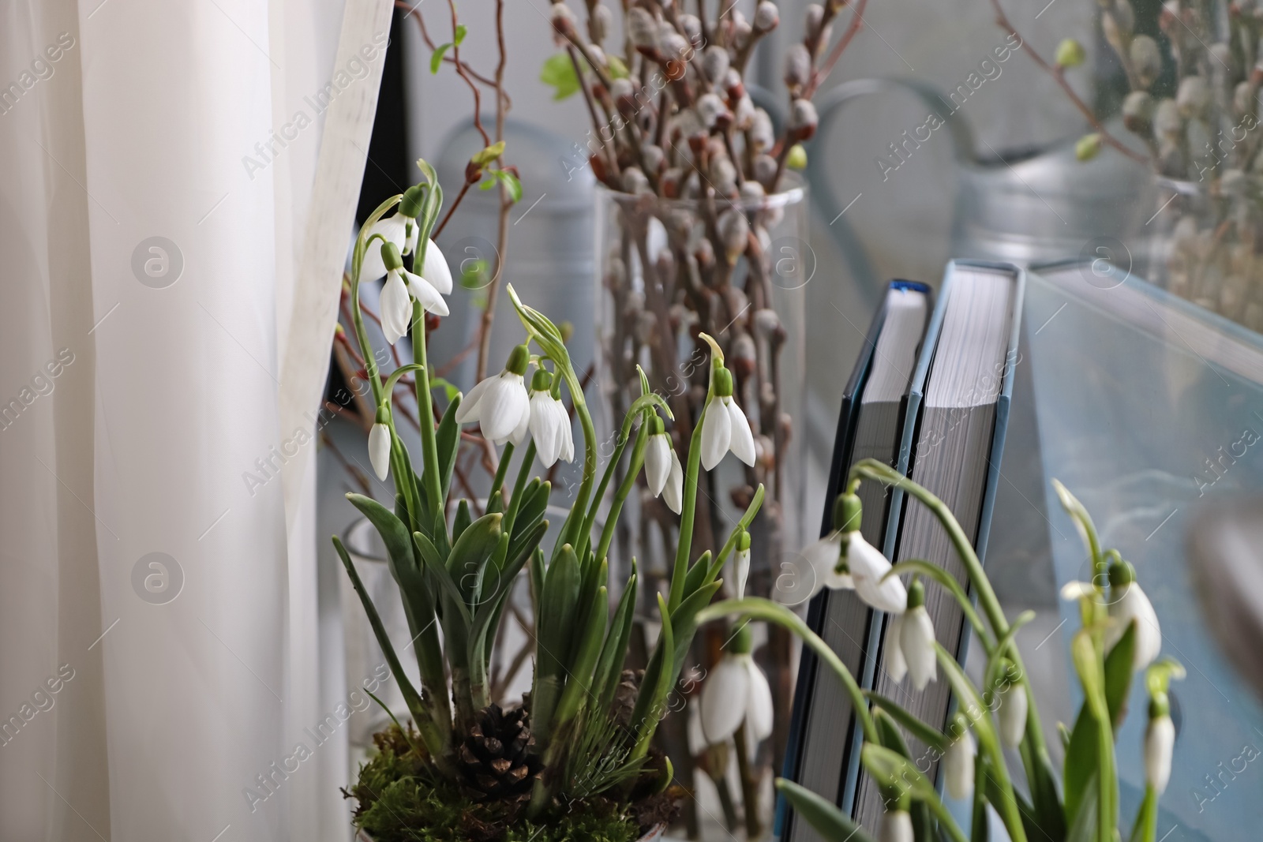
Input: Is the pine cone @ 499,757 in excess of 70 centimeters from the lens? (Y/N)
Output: N
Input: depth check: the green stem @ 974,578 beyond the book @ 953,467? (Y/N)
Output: N
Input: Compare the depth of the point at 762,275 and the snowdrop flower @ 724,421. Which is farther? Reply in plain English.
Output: Looking at the point at 762,275 and the snowdrop flower @ 724,421, the one further back is the point at 762,275.
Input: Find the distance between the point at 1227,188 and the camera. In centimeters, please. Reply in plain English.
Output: Along the camera's viewing axis, the point at 1227,188 is 55.8 centimeters out.
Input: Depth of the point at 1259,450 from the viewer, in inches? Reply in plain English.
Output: In camera coordinates, the point at 1259,450 has a depth of 20.5 inches.
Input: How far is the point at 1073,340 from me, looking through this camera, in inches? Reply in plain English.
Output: Relative to the camera, the point at 1073,340 sits at a depth of 24.4 inches.
